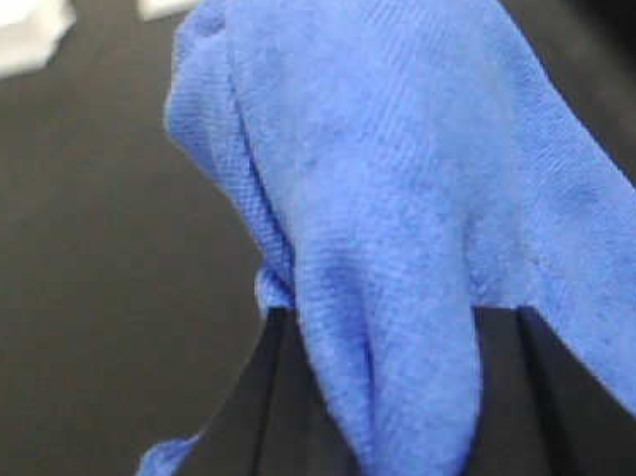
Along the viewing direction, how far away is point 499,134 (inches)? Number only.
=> 5.1
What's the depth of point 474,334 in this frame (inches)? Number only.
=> 4.1
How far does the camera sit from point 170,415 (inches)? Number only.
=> 15.6
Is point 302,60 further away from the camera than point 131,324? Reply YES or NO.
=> NO
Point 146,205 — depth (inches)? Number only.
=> 20.3
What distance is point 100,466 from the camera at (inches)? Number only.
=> 15.2
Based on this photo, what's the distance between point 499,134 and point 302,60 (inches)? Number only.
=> 1.4
